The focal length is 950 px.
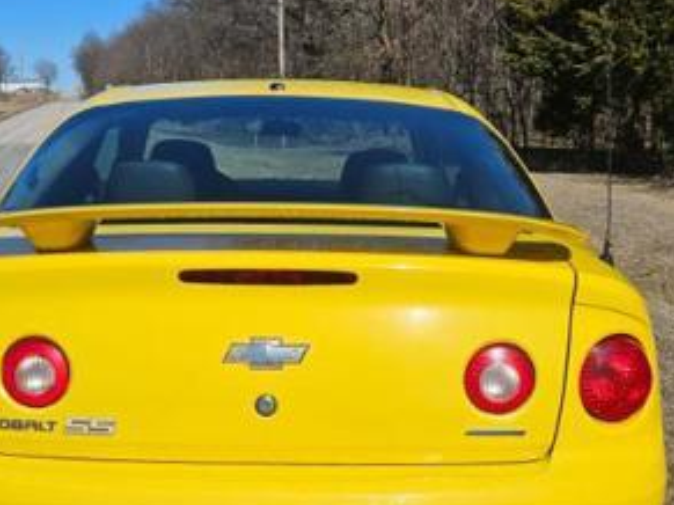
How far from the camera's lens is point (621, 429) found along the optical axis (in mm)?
2118

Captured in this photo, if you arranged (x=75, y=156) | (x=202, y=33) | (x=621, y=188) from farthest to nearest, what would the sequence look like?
1. (x=202, y=33)
2. (x=621, y=188)
3. (x=75, y=156)

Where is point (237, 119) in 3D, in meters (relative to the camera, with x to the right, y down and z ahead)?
(-0.34, -0.45, 3.31)

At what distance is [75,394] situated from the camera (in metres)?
1.93

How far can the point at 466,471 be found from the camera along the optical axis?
1.97m

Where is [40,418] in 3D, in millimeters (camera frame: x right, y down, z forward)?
(-623, 345, 1931)

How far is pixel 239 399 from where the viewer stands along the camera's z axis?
193 centimetres

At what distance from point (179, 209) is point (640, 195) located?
17184mm

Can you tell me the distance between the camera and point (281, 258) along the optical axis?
201cm

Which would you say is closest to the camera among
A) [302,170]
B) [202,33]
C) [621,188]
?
[302,170]

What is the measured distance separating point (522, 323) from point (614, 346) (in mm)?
244

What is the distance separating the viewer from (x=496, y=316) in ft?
6.66

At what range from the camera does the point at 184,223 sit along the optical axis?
2.22 metres

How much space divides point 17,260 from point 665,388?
14.5ft

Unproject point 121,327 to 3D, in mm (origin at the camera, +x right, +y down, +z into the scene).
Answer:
(-446, 155, 1936)

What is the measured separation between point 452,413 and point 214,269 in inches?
22.9

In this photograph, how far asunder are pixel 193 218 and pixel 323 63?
125ft

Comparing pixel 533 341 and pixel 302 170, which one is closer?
pixel 533 341

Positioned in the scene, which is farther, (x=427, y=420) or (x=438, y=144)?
(x=438, y=144)

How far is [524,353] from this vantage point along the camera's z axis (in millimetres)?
2043

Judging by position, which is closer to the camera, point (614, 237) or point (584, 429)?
point (584, 429)

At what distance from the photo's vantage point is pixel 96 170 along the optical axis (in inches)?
123

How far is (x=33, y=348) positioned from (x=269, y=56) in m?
41.9
